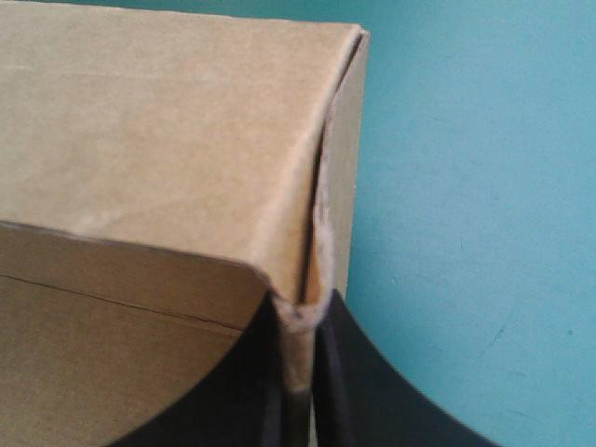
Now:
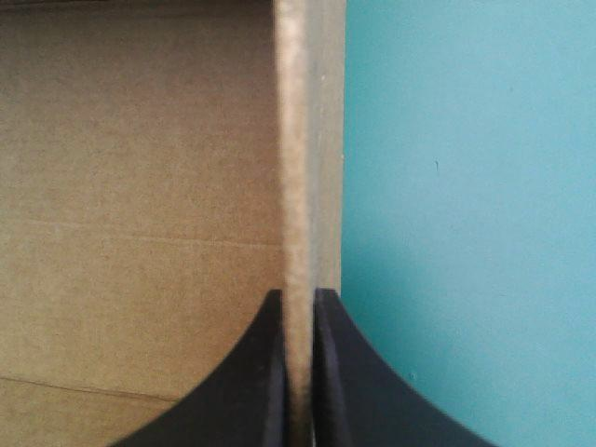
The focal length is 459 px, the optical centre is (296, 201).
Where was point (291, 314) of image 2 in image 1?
moved
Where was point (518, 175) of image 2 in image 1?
out of view
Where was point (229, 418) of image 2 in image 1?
on the gripper
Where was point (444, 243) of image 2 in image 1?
out of view
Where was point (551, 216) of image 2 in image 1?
out of view
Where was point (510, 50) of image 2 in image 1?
out of view
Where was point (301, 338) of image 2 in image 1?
moved
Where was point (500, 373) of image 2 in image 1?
out of view
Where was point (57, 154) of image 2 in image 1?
out of view
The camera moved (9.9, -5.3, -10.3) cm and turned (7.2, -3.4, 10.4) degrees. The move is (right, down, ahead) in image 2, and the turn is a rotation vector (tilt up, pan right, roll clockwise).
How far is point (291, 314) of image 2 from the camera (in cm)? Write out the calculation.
Match in image 1: it moved, so can't triangulate
Depth ≈ 9.6 cm
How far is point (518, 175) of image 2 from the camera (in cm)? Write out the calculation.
Match in image 1: out of view, so can't triangulate
Depth ≈ 37.0 cm
